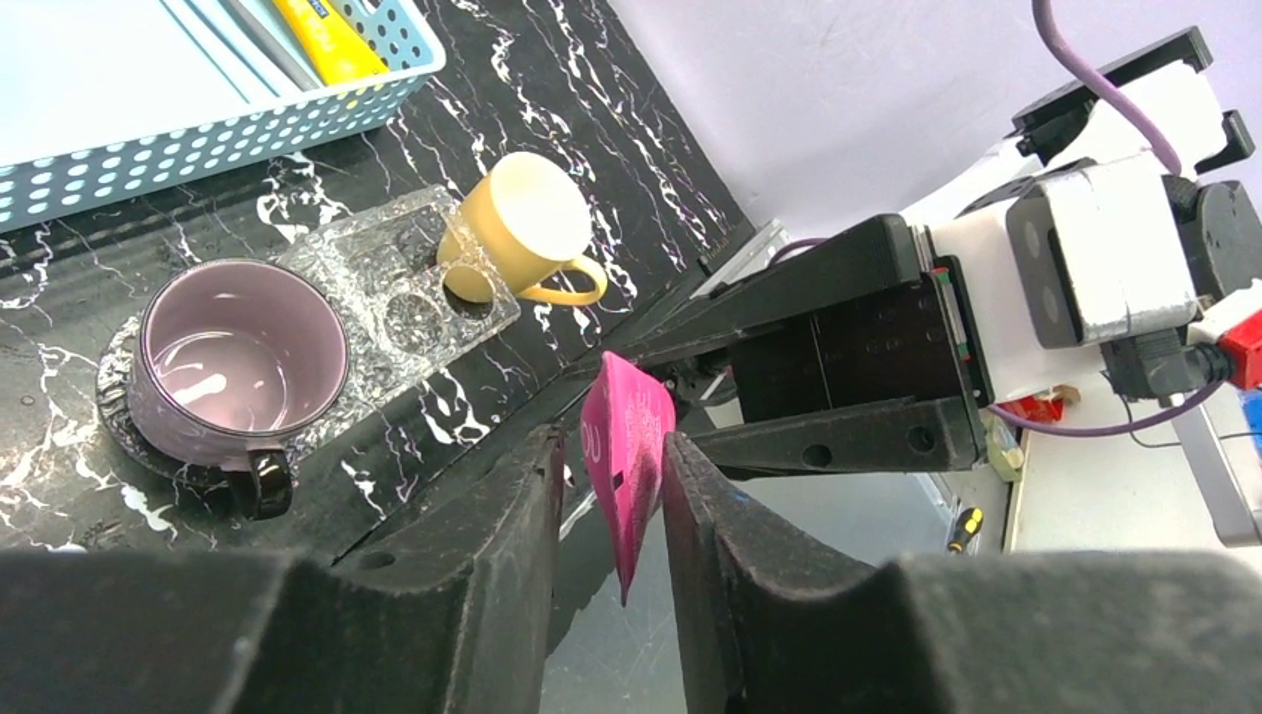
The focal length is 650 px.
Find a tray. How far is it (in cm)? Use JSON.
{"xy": [151, 130], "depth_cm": 30.5}
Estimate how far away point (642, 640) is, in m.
0.500
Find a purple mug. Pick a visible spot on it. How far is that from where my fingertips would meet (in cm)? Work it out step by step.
Where the fingertips would meet: at (609, 440), depth ≈ 14.9 cm
Purple mug: at (238, 365), depth ≈ 36.9 cm
Ahead = object depth - fingertip depth = 36.9 - 14.9 = 22.0 cm
Right of the fingertips ≈ -21.8 cm
Down from the fingertips ≈ -1.7 cm
Straight-line distance = sqrt(ahead^2 + right^2 + down^2) = sqrt(22.0^2 + (-21.8)^2 + (-1.7)^2) = 31.0 cm
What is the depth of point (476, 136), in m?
0.561
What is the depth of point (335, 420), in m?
0.393
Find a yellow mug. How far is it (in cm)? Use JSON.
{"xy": [523, 208], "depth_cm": 42.2}
